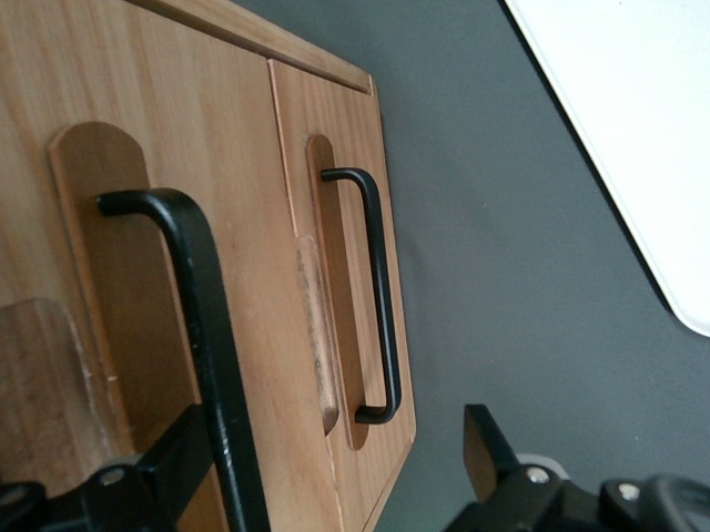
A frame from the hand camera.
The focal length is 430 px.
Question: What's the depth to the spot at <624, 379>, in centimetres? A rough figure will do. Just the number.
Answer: 35

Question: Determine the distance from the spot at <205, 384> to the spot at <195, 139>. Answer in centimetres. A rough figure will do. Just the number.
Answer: 10

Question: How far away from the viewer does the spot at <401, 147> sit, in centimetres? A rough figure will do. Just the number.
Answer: 38

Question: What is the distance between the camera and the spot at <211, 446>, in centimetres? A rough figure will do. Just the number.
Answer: 12

